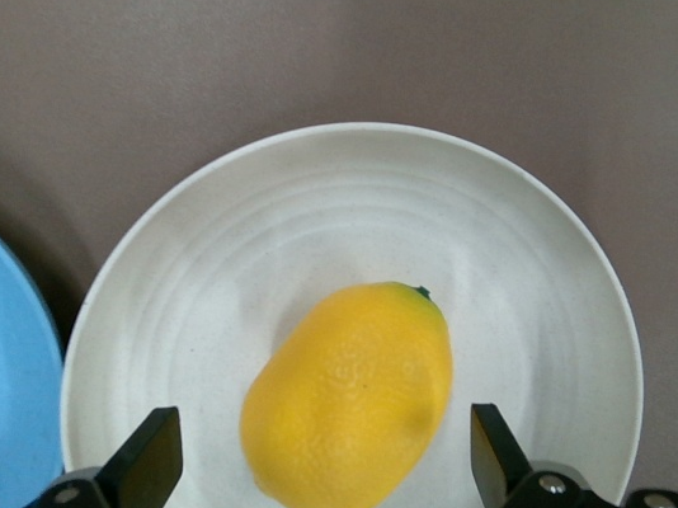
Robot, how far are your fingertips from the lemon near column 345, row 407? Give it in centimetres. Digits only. 1.4
